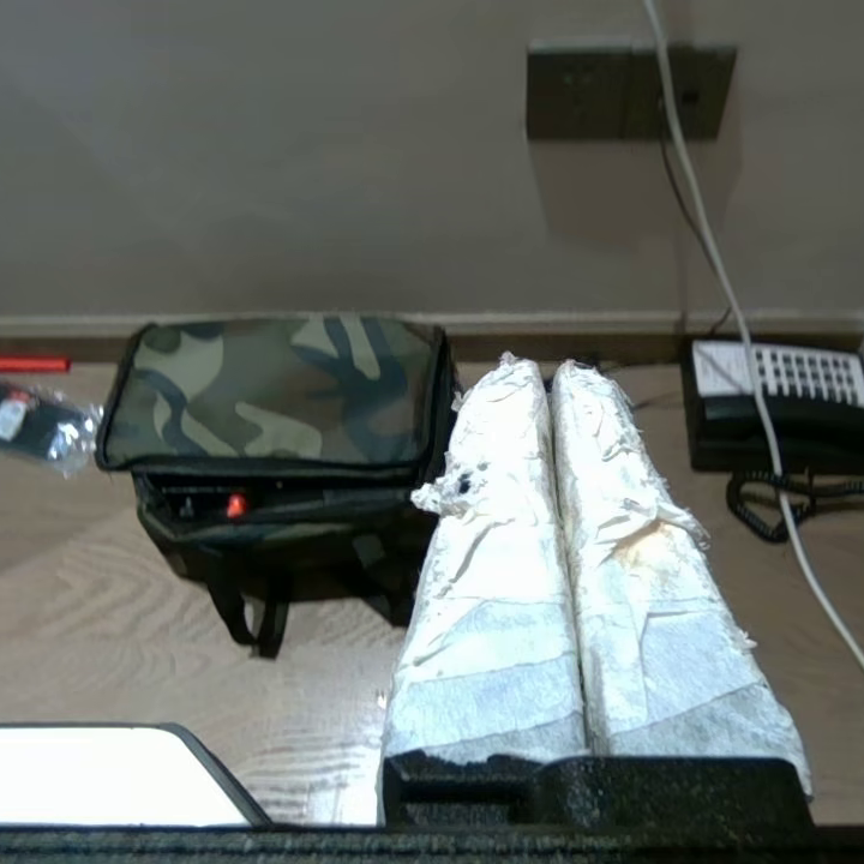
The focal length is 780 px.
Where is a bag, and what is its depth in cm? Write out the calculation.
Position in the image: (276, 415)
Opposite edges: (275, 319), (275, 655)
Size in the image = 655 − 319 = 336 px
True size ≈ 34.6 cm
Depth = focal length × true size ÷ size in the image = 780 × 34.6 ÷ 336 = 80.3 cm
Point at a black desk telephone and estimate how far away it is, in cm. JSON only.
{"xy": [837, 433], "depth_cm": 83.8}
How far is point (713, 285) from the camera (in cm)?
88.8
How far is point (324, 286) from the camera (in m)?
0.91
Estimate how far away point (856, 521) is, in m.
0.85
